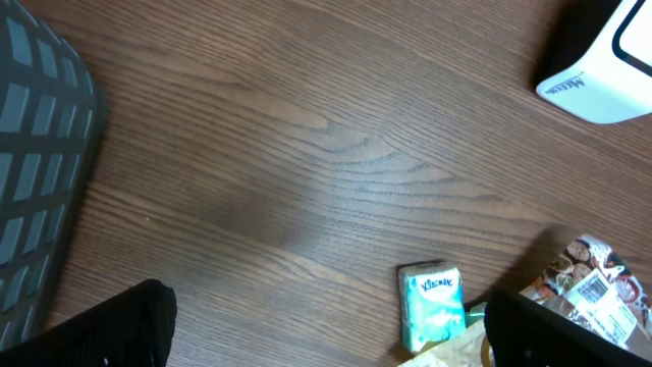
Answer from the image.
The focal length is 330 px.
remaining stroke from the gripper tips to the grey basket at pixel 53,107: 11.3cm
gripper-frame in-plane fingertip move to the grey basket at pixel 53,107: Left: 15.3cm, up: 3.0cm
